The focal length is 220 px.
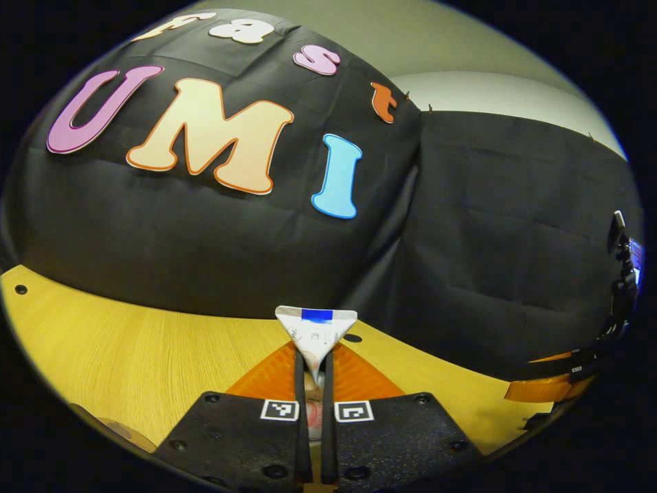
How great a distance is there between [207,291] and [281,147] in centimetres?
44.1

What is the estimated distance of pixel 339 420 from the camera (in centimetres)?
5.2

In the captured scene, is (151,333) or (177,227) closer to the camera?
(151,333)

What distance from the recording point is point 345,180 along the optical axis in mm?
647

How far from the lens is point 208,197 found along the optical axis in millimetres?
412

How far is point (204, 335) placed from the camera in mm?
357

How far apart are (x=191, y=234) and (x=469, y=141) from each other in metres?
1.086

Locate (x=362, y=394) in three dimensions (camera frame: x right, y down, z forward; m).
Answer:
(0.016, 0.073, 0.075)

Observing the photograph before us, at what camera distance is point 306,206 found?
0.575m

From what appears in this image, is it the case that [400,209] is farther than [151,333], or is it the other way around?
[400,209]

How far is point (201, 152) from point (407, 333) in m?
0.975

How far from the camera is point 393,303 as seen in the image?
0.870 meters

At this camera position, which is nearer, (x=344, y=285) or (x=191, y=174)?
(x=191, y=174)

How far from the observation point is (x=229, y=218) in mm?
452

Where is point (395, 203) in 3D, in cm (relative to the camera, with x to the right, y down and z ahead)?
(27.0, -20.1, 84.4)

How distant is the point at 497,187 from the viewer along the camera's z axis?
62.9 centimetres

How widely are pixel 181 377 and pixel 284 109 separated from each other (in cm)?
69.9

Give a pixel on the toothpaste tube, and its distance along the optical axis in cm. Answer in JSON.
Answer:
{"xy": [315, 329], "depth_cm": 12.5}
